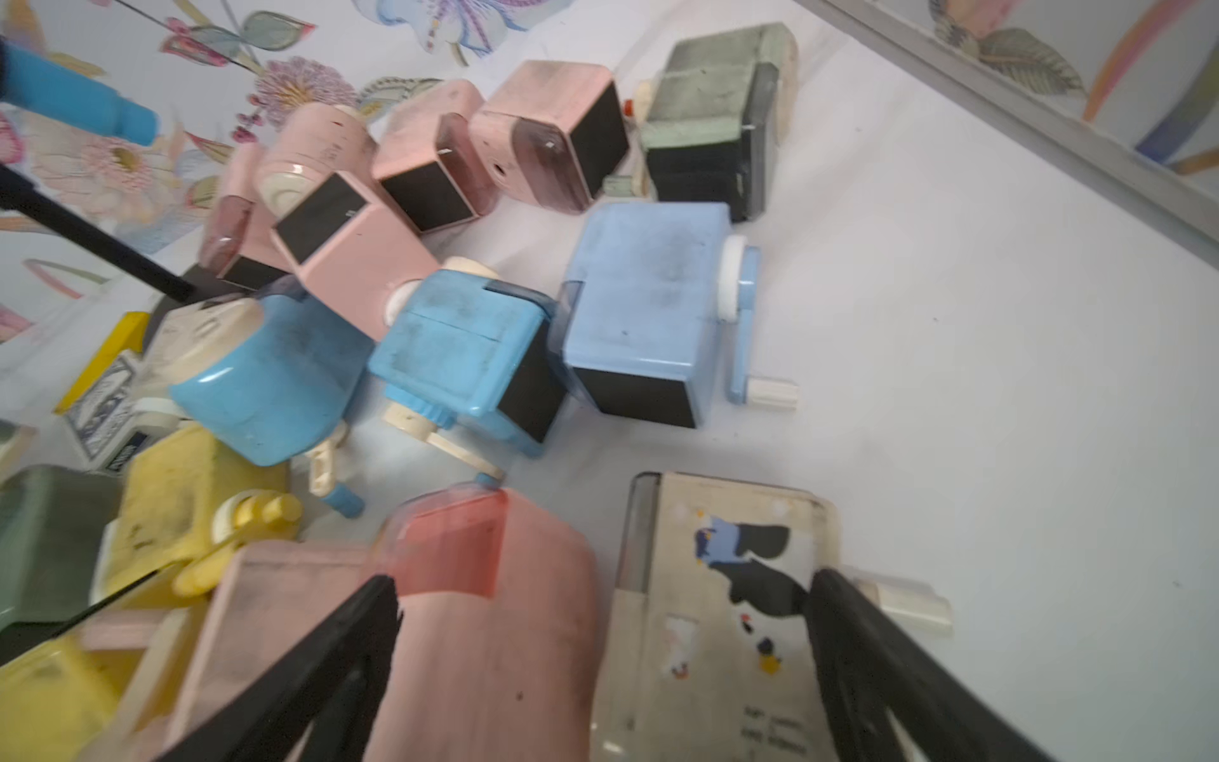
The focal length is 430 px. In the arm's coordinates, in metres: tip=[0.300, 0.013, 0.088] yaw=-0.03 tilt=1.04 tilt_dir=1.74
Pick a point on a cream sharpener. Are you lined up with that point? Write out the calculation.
Cream sharpener: pixel (719, 593)
Where the gripper would land if lowered vertically: (635, 616)
Offset right in the image: about 0.024 m
Offset up in the image: about 0.005 m
Image right, in the arm's axes = (cos(yaw), sin(yaw)) = (cos(-0.03), sin(-0.03)) = (1.000, -0.030)
Image up, in the arm's axes = (-sin(yaw), cos(yaw)) = (0.030, 1.000)
Move = offset right * image right + offset up * image up = 0.024 * (1.000, -0.030) + 0.005 * (0.030, 1.000) = (0.024, 0.004) m
New position = tip + move = (0.300, 0.013) + (0.024, 0.004) = (0.324, 0.017) m
Length of the move = sqrt(0.024^2 + 0.004^2) = 0.024 m
Lined up (within 0.02 m)? 0.024 >= 0.02, so no
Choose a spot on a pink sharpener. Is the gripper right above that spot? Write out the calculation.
Pink sharpener: pixel (489, 625)
Where the gripper would land if lowered vertically: (635, 616)
Offset right in the image: about -0.034 m
Offset up in the image: about -0.003 m
Image right, in the arm's axes = (cos(yaw), sin(yaw)) = (cos(-0.03), sin(-0.03)) = (1.000, -0.030)
Image up, in the arm's axes = (-sin(yaw), cos(yaw)) = (0.030, 1.000)
Move = offset right * image right + offset up * image up = -0.034 * (1.000, -0.030) + (-0.003) * (0.030, 1.000) = (-0.034, -0.002) m
New position = tip + move = (0.300, 0.013) + (-0.034, -0.002) = (0.266, 0.011) m
Length of the move = sqrt((-0.034)^2 + (-0.002)^2) = 0.034 m
Lined up (within 0.02 m)? 0.034 >= 0.02, so no
